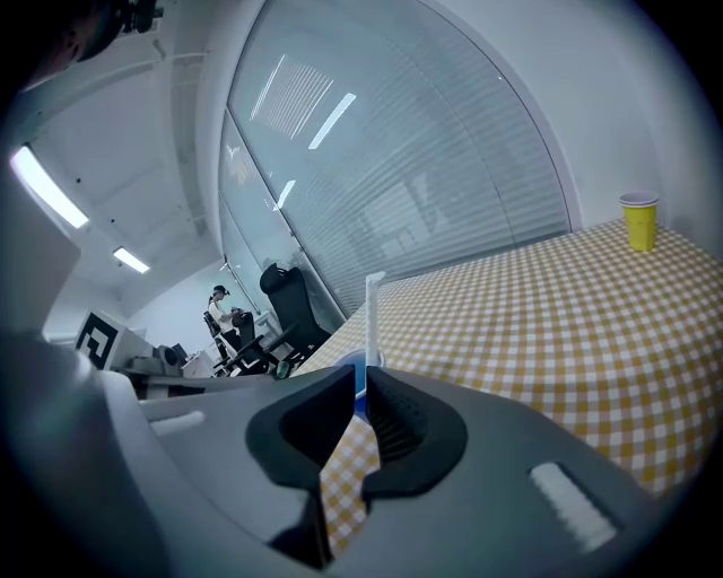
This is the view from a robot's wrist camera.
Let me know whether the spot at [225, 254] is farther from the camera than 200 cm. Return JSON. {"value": true}
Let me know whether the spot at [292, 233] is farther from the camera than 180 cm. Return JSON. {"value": false}
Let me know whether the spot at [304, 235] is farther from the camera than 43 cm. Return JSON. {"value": true}
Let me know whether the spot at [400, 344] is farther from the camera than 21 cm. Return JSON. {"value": true}
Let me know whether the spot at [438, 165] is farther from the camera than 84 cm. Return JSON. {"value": false}
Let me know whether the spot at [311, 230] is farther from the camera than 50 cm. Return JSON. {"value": true}
